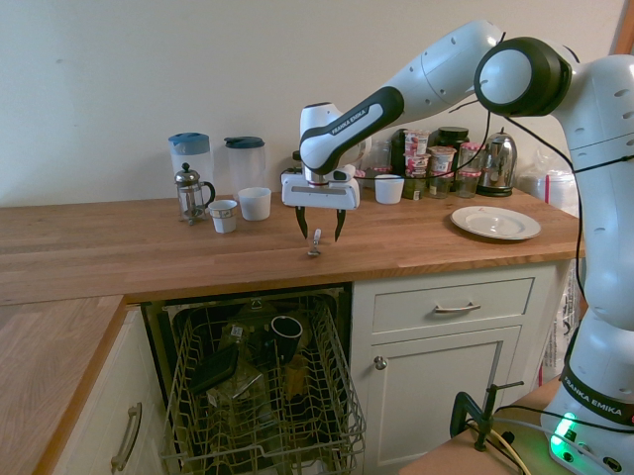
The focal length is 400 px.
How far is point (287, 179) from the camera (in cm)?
100.7
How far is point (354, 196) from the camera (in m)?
0.972
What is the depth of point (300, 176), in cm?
100.7
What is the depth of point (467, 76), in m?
0.638
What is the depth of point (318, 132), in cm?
79.6
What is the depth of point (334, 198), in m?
0.994
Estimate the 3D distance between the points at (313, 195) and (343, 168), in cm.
10.4
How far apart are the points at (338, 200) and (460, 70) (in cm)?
43.5
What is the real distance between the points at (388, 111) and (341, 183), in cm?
28.3
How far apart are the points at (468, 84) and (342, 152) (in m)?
0.254
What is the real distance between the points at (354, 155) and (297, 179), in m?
0.192
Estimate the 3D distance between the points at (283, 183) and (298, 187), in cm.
4.0
